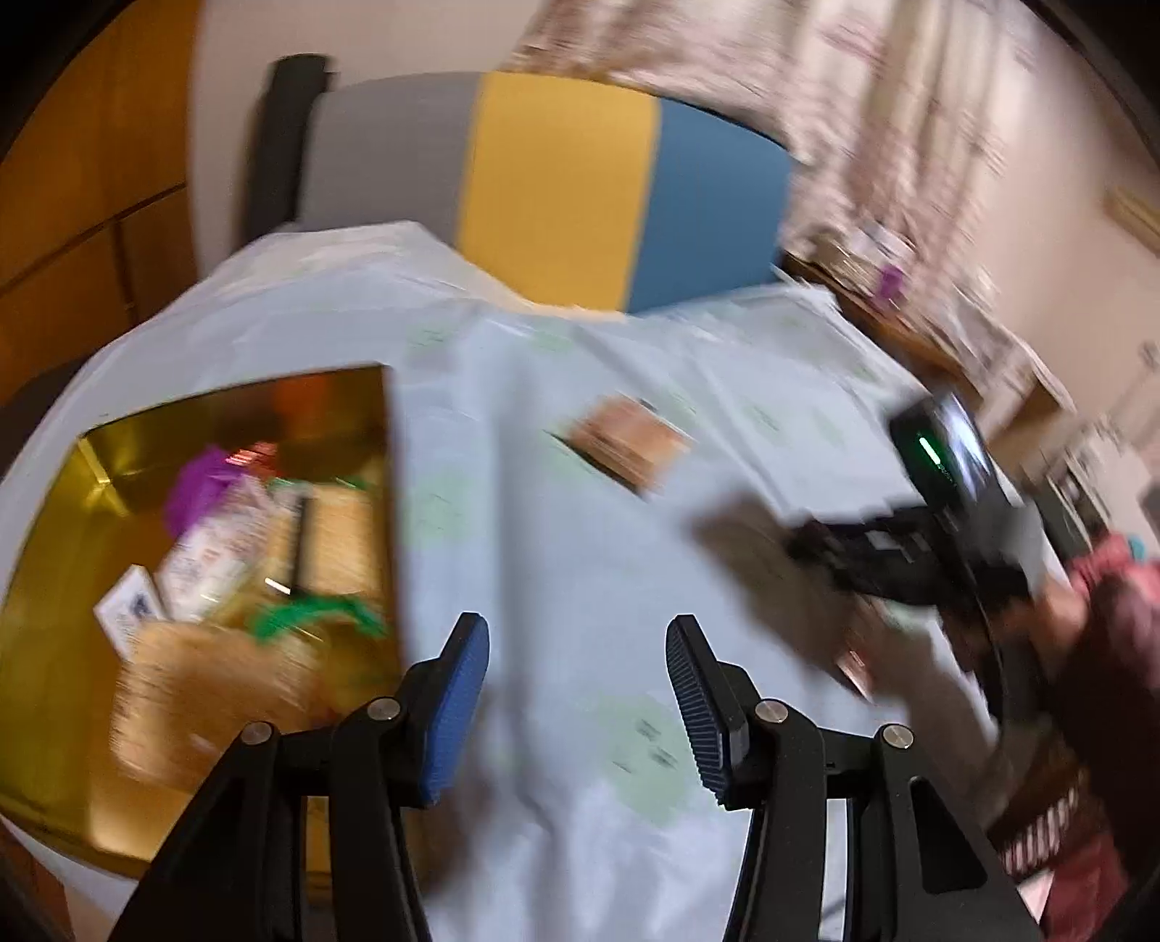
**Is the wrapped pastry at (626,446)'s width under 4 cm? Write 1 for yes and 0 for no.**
0

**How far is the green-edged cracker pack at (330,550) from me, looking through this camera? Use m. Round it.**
Approx. 0.17 m.

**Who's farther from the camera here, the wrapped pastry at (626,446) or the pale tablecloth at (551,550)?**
The wrapped pastry.

